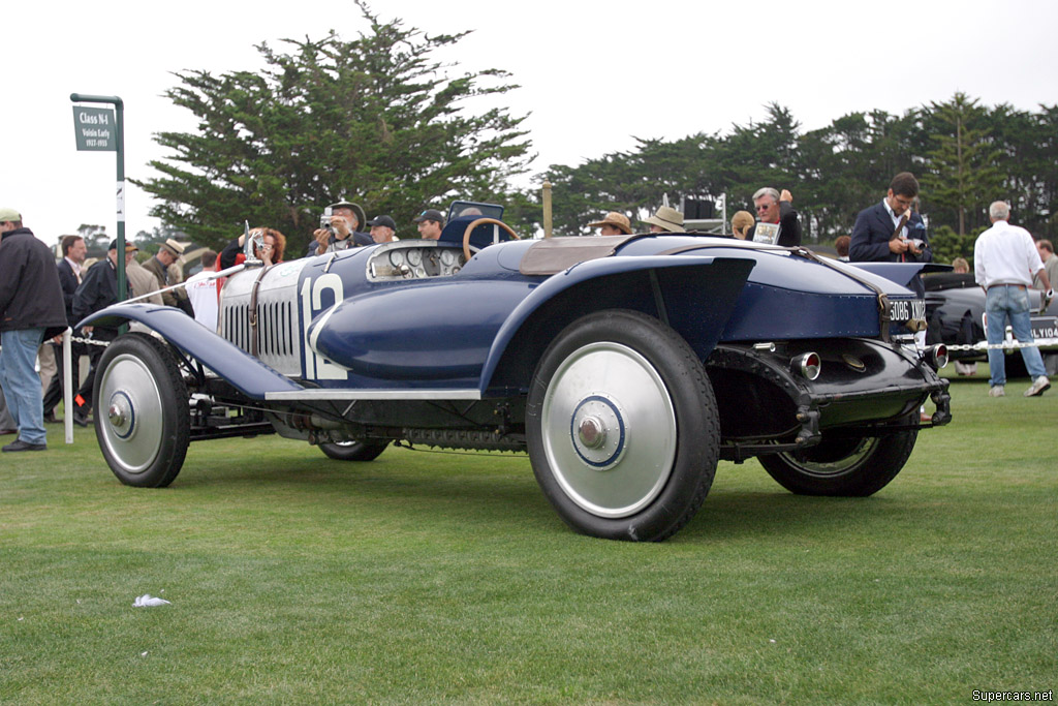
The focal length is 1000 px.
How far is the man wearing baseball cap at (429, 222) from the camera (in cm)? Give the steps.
Edge pixels: (430, 209), (430, 240)
Actual size ≈ 21.5 cm
Apparent size = 240 - 209 = 31 px
Depth = focal length * actual size / apparent size = 1000 * 21.5 / 31 = 693.5 cm
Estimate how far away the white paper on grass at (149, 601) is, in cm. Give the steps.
Edge pixels: (133, 603), (170, 602)
Actual size ≈ 11.1 cm
Apparent size = sqrt((170 - 133)^2 + (603 - 602)^2) = 37 px
Depth = focal length * actual size / apparent size = 1000 * 11.1 / 37 = 300.0 cm
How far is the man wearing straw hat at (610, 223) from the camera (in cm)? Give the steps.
Edge pixels: (588, 225), (630, 222)
Actual size ≈ 22.7 cm
Apparent size = sqrt((630 - 588)^2 + (225 - 222)^2) = 42 px
Depth = focal length * actual size / apparent size = 1000 * 22.7 / 42 = 540.5 cm
